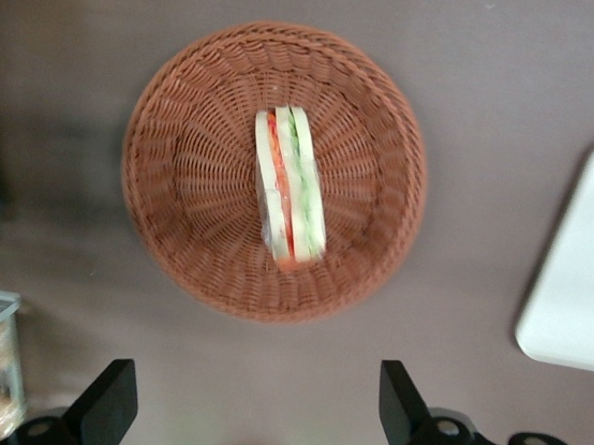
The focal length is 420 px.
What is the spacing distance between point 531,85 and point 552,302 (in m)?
0.245

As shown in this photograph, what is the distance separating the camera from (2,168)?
1.541 ft

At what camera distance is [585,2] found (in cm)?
38.0

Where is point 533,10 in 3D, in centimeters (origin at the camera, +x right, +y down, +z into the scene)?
(21.6, -19.4, 38.5)

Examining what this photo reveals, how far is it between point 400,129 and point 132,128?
0.247m

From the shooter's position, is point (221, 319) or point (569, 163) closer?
point (569, 163)

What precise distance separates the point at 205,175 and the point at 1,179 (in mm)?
245

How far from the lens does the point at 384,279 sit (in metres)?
0.417

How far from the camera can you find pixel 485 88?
40.9cm

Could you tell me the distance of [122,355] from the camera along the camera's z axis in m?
0.548

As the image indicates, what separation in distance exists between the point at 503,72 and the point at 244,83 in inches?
9.83

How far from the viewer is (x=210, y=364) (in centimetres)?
54.2

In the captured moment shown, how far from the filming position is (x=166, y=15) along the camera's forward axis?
0.407 m

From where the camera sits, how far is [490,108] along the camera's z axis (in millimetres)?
415

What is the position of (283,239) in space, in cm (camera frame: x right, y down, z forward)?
(-1.1, 1.4, 34.3)

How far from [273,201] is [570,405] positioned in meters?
0.477

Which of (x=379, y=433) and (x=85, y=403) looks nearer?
(x=85, y=403)

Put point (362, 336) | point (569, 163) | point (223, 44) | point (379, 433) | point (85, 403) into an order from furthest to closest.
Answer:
point (379, 433), point (362, 336), point (569, 163), point (223, 44), point (85, 403)

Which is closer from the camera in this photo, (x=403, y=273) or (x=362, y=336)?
(x=403, y=273)

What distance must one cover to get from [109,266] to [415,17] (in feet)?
1.423

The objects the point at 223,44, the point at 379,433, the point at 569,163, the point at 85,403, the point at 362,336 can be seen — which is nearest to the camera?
the point at 85,403

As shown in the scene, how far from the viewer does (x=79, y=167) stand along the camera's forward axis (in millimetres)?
464

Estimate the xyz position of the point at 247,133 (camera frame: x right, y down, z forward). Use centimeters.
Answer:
(-5.1, -9.0, 42.3)
